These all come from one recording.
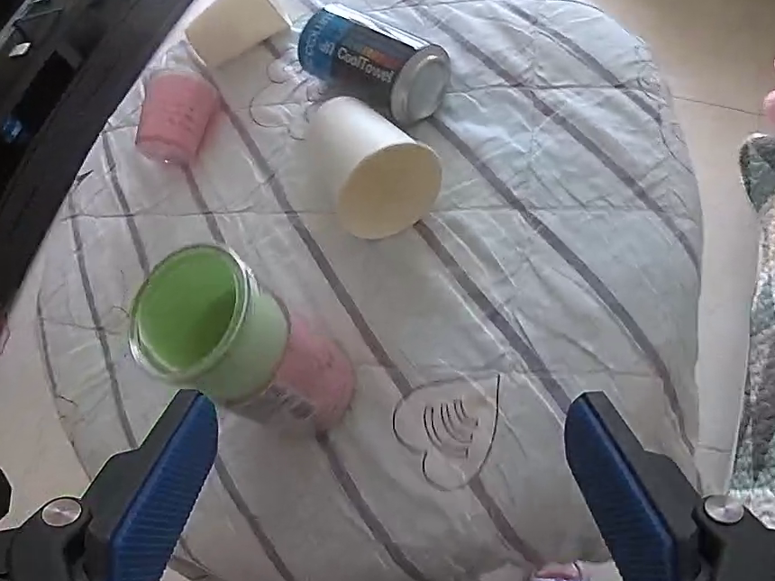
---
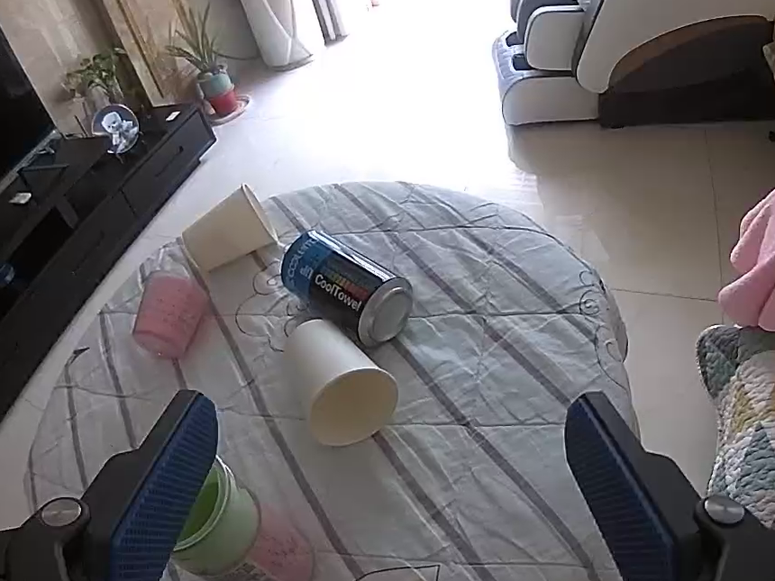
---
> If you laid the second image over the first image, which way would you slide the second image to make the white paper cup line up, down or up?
up
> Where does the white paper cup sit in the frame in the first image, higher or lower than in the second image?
higher
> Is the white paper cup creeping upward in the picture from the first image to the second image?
no
